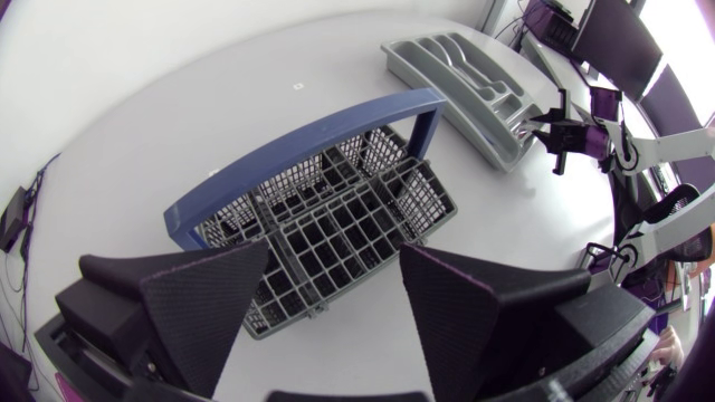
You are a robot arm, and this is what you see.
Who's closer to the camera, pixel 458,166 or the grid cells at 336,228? The grid cells at 336,228
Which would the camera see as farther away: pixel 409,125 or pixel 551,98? Pixel 551,98
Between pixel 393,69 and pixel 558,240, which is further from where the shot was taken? Pixel 393,69
